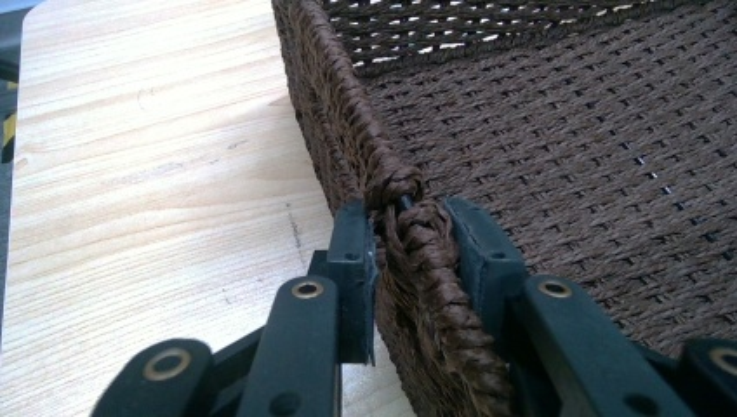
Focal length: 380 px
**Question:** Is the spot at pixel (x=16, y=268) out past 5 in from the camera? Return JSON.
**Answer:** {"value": true}

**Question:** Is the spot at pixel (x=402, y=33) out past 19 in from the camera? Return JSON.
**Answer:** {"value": false}

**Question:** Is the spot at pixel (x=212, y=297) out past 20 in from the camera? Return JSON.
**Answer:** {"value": false}

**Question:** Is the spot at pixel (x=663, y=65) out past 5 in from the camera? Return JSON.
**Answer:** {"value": true}

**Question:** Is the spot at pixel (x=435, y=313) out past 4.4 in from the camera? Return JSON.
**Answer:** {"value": false}

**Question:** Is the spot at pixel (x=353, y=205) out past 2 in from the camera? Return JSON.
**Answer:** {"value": true}

